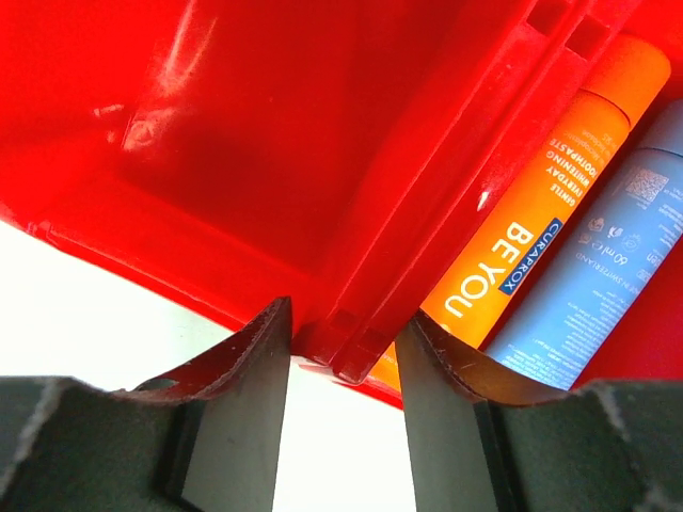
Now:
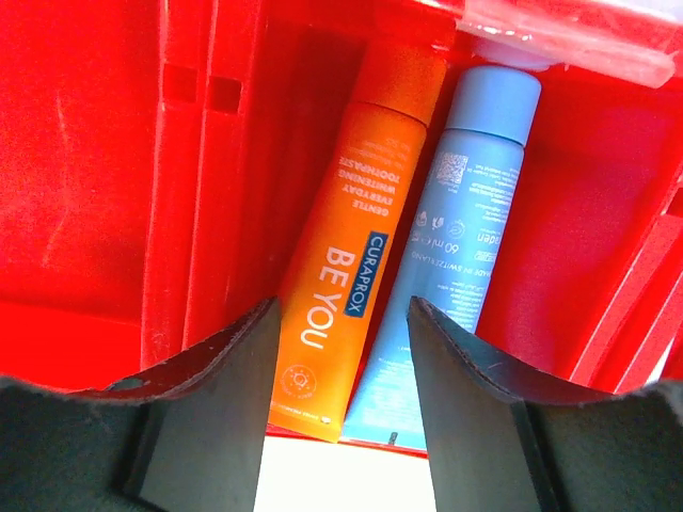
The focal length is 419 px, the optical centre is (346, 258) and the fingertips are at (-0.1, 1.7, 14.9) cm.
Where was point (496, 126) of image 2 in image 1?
out of view
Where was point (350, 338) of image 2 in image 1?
[490, 313]
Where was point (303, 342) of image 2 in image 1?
[445, 307]
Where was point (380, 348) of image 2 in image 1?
[514, 333]
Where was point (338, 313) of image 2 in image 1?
[493, 287]
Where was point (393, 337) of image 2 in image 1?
[530, 327]
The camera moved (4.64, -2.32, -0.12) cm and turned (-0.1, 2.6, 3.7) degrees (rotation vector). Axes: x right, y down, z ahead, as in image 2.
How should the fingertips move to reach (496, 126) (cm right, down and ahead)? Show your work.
In image 1: out of view, so can't triangulate
Estimated depth ≈ 13.8 cm
Right of the camera = (x - centre x) × depth / focal length = (496 - 346) × 13.8 / 419 = 4.9 cm
Down from the camera = (y - centre y) × depth / focal length = (126 - 258) × 13.8 / 419 = -4.3 cm
Offset = (right, down, depth) - fingertips = (4.9, -4.3, 13.8) - (-0.1, 1.7, 14.9) = (5.0, -6.0, -1.1) cm
Would the fingertips close on that exact spot? no
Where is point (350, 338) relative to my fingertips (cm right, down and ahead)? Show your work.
In image 1: (490, 313)
Lens distortion: small
Without the rotation = (490, 313) rotated by (0.1, -2.6, -3.7) degrees = (472, 303)
Parallax in x = 472 - 350 = 122 px
Pixels from centre = 472 - 346 = 126 px
Depth = (focal length × move right - pixels from centre × move ahead) / parallax = (419 × 4.64 - 126 × (-0.12)) / 122 = (1944.16 - (-15.12)) / 122 = 1959.28 / 122 = 16.1 cm
Right of the camera = (x - centre x) × depth / focal length = (350 - 346) × 16.1 / 419 = 0.2 cm
Down from the camera = (y - centre y) × depth / focal length = (338 - 258) × 16.1 / 419 = 3.1 cm
Offset = (right, down, depth) - fingertips = (0.2, 3.1, 16.1) - (-0.1, 1.7, 14.9) = (0.3, 1.4, 1.2) cm
Would the fingertips close on that exact spot? maybe
